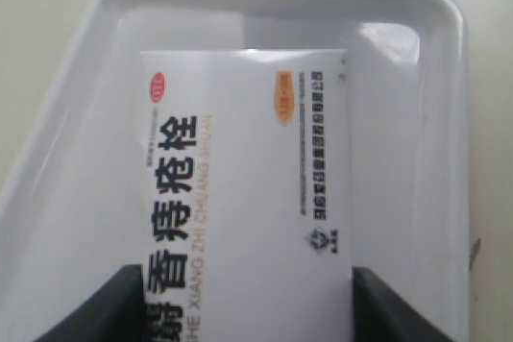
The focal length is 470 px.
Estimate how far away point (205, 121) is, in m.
0.117
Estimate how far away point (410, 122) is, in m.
0.216
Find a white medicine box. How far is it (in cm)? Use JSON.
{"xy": [248, 226], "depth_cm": 11.0}
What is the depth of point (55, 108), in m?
0.248
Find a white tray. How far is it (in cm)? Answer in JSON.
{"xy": [411, 109], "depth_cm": 21.9}
